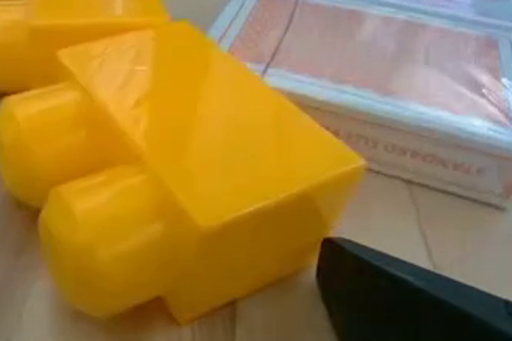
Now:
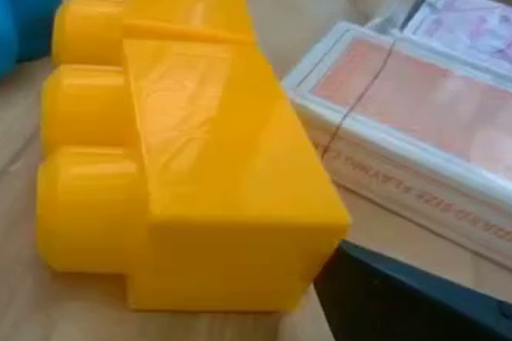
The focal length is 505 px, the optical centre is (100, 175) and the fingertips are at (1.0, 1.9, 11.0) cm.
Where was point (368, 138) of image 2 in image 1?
[288, 90]
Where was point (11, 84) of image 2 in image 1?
out of view
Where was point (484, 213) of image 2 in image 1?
[411, 142]
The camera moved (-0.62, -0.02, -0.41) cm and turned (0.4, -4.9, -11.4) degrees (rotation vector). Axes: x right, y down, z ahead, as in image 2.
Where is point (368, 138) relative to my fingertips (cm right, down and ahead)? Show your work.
Same point in image 1: (288, 90)
Lens distortion: small, but the parallax is too slight for a reliable depth
Estimated depth: about 13.4 cm
Right of the camera = (x - centre x) * depth / focal length = (368 - 100) * 13.4 / 505 = 7.1 cm
Down from the camera = (y - centre y) * depth / focal length = (138 - 175) * 13.4 / 505 = -1.0 cm
Offset = (right, down, depth) - fingertips = (7.1, -1.0, 13.4) - (1.0, 1.9, 11.0) = (6.1, -2.9, 2.4) cm
Between the fingers? no
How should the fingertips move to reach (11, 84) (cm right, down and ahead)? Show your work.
Same point in image 1: out of view, so can't triangulate
Estimated depth: about 16.5 cm
Right of the camera = (x - centre x) * depth / focal length = (11 - 100) * 16.5 / 505 = -2.9 cm
Down from the camera = (y - centre y) * depth / focal length = (84 - 175) * 16.5 / 505 = -3.0 cm
Offset = (right, down, depth) - fingertips = (-2.9, -3.0, 16.5) - (1.0, 1.9, 11.0) = (-3.9, -4.9, 5.5) cm
Between the fingers? no
